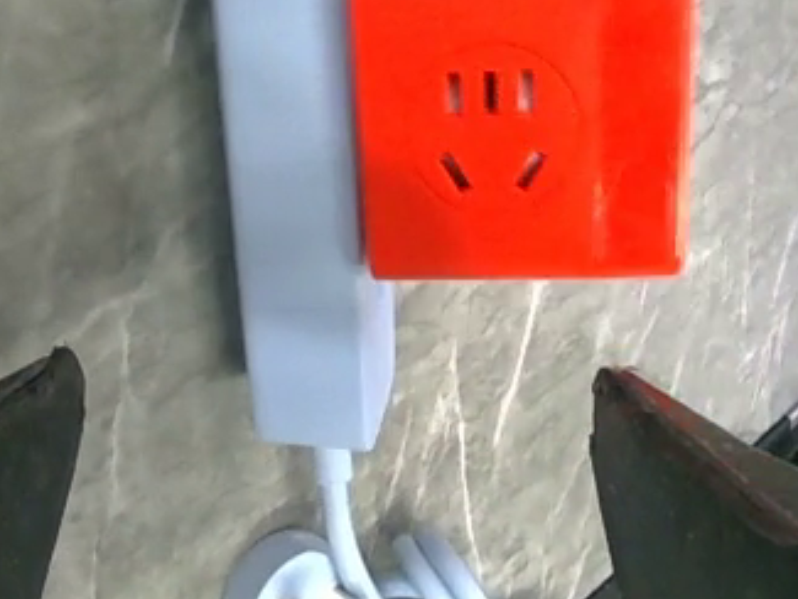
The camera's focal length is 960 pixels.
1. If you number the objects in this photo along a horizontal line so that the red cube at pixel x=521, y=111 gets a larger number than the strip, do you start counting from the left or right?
Left
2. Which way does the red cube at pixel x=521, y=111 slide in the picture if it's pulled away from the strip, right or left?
Right
